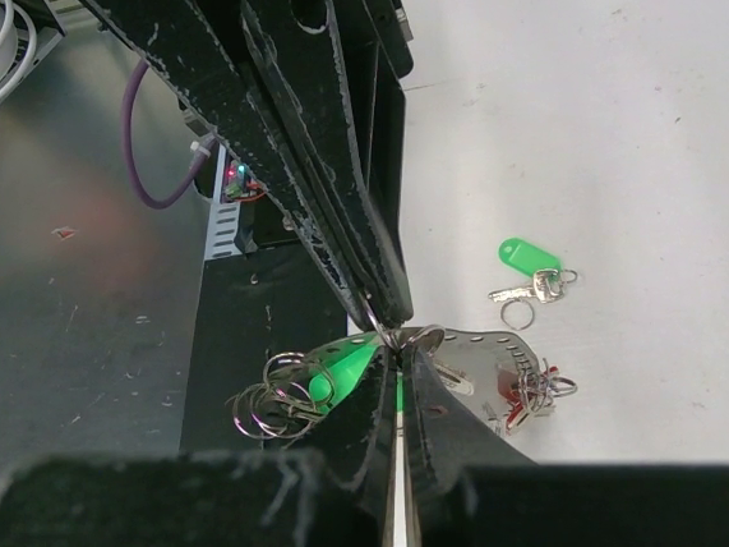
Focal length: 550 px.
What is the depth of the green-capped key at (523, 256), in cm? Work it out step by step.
Real size ≈ 4.0 cm
Edges: (500, 245), (548, 269)
Apparent size = √((548 - 500)² + (269 - 245)²) = 54 px
Distance from the camera = focal length × real size / apparent size = 550 × 4.0 / 54 = 40.7 cm
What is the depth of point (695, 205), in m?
0.40
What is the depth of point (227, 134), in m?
0.13
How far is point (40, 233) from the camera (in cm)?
52.2
